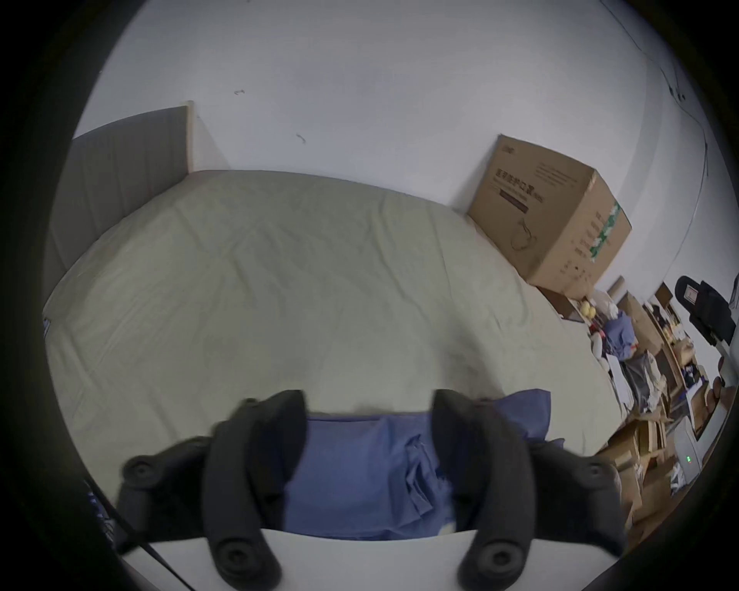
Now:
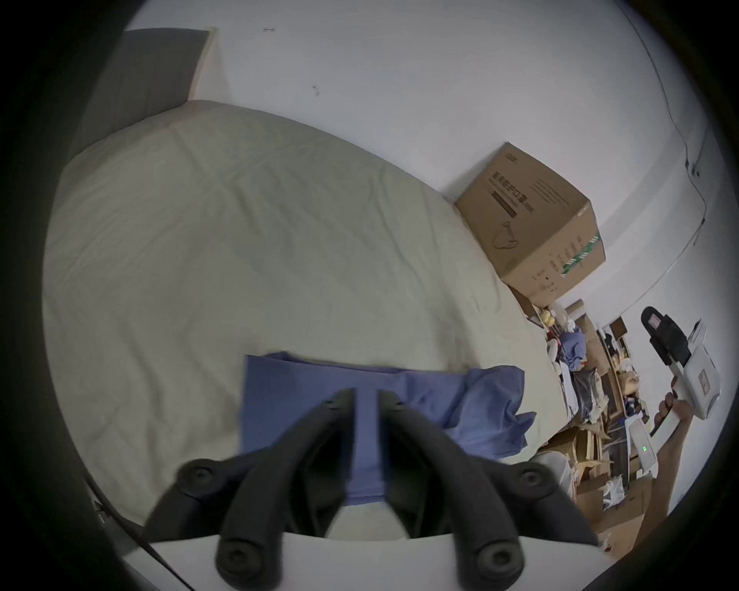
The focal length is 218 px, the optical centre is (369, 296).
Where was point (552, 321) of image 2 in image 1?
[594, 312]
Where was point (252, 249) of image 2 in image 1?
[250, 317]
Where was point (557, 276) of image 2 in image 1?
[586, 262]
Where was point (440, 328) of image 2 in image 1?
[448, 360]
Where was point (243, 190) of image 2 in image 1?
[240, 260]
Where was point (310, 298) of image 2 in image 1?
[302, 356]
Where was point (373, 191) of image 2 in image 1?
[372, 226]
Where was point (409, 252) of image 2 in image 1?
[412, 284]
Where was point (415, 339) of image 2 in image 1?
[417, 379]
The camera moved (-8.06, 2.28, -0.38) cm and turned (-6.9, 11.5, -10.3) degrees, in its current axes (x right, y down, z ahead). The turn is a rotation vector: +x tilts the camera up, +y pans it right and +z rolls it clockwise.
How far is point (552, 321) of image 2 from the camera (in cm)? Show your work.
In image 1: (594, 312)
Lens distortion: too large to triangulate
Depth ~ 88.7 cm
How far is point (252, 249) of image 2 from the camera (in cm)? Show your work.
In image 1: (250, 317)
Lens distortion: too large to triangulate
Depth ~ 25.8 cm
